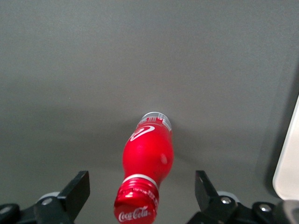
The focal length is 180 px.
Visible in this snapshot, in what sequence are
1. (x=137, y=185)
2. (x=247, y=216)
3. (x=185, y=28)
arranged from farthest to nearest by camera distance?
(x=185, y=28)
(x=137, y=185)
(x=247, y=216)

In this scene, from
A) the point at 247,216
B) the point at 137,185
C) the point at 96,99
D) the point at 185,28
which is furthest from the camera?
the point at 96,99

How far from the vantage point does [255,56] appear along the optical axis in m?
0.26

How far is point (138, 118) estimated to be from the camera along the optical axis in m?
0.28

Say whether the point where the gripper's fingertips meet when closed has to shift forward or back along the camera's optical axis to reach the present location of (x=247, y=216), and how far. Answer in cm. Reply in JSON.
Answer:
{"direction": "back", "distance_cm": 6.5}

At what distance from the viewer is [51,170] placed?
0.31m

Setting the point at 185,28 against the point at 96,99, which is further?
the point at 96,99

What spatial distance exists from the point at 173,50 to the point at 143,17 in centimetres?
6.3

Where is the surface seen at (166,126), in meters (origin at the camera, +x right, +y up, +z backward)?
(0.020, -0.019, -0.238)

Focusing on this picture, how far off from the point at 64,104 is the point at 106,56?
0.336 ft

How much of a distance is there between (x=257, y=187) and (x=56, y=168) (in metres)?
0.34

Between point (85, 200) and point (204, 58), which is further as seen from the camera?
point (204, 58)

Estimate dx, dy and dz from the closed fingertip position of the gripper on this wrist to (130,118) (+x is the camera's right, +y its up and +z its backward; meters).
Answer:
(-0.024, 0.043, -0.130)

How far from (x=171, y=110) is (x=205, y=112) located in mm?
51

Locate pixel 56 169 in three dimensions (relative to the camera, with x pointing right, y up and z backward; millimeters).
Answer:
(-166, -100, -310)

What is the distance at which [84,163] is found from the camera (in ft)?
1.00

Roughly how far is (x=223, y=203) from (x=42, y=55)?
30.3 cm

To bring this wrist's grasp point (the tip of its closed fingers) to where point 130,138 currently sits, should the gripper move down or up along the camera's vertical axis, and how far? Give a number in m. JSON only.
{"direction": "up", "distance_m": 0.027}

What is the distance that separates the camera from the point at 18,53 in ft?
0.90

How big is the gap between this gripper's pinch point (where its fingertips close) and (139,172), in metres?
0.02

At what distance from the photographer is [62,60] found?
0.27 meters

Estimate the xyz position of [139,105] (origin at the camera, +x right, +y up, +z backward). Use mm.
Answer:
(-20, 10, -280)

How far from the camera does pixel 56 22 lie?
26.1 centimetres

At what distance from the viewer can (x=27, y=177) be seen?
0.32 metres

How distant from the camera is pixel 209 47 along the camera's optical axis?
0.849ft

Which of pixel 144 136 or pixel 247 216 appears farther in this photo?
pixel 144 136

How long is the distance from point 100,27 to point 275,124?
30.3 cm
